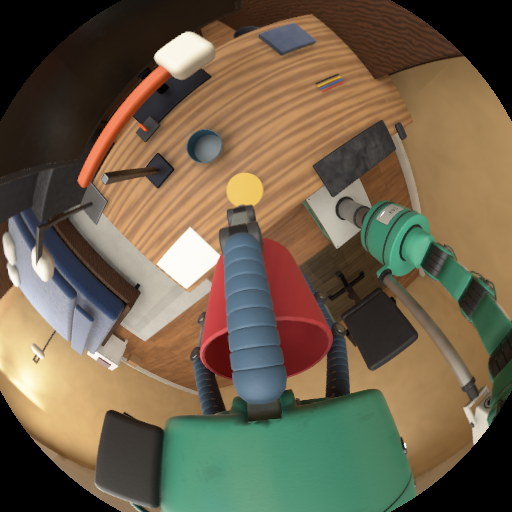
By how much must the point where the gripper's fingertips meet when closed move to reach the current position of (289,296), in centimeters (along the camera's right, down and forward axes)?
(2.1, 0.9, -7.9)

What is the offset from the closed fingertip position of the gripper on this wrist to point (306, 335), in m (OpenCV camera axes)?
(0.046, 0.056, -0.039)

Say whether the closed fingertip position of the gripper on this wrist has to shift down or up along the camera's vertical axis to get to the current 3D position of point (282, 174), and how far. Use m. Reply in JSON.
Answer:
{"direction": "up", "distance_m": 0.359}

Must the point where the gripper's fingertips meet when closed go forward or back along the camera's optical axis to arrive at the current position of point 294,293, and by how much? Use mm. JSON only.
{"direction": "back", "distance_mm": 75}

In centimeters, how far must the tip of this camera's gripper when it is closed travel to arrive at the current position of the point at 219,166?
62.1

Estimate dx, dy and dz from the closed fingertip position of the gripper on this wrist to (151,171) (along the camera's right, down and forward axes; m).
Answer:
(-0.397, -0.336, 0.352)

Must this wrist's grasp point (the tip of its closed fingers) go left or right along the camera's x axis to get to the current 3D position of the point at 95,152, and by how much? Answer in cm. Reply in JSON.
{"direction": "left", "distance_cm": 31.4}

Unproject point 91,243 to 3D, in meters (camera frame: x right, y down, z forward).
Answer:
(-1.978, -0.150, 1.428)

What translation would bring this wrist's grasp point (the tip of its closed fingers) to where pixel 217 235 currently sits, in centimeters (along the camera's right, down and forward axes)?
(-17.7, -10.9, 61.4)

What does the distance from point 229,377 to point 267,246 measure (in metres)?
0.116

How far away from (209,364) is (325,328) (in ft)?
0.270

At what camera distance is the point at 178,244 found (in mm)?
783

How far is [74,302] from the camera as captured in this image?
1.035 m

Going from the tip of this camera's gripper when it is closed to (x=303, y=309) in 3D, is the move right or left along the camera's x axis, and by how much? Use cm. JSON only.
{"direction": "right", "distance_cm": 2.7}

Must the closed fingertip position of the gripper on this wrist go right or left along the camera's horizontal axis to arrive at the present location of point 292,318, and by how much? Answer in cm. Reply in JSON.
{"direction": "right", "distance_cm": 2.0}

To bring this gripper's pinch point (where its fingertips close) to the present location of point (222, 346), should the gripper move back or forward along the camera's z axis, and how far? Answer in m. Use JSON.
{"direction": "back", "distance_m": 0.041}

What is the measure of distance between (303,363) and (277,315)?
0.256 ft

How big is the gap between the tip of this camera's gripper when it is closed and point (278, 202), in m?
0.623

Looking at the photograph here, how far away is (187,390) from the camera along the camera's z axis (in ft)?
11.361

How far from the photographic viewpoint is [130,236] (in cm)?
74.2
